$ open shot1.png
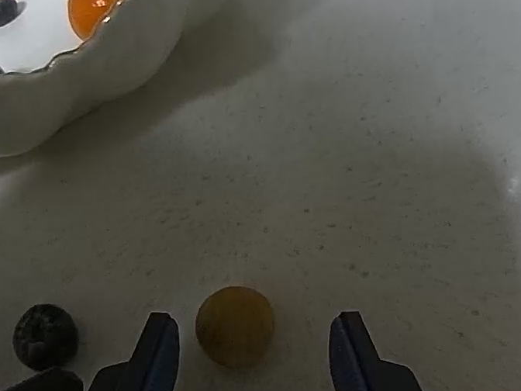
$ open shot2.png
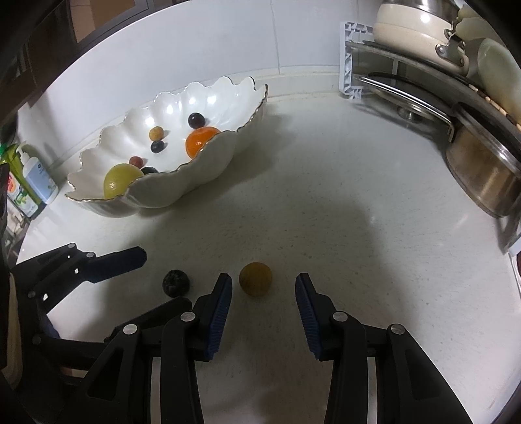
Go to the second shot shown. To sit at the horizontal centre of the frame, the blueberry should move right.
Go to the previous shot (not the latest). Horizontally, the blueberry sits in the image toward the left.
